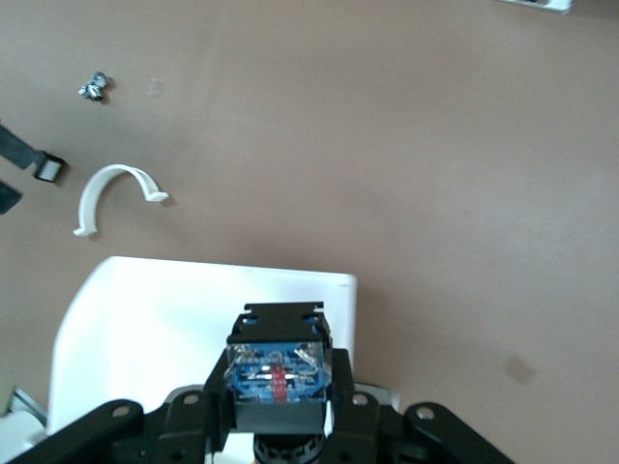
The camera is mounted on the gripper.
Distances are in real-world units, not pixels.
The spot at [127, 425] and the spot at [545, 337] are forty-seven centimetres apart.
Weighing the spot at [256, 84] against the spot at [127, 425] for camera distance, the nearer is the spot at [127, 425].
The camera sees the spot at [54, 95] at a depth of seventy-three centimetres.
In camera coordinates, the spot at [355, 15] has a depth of fifty-three centimetres.
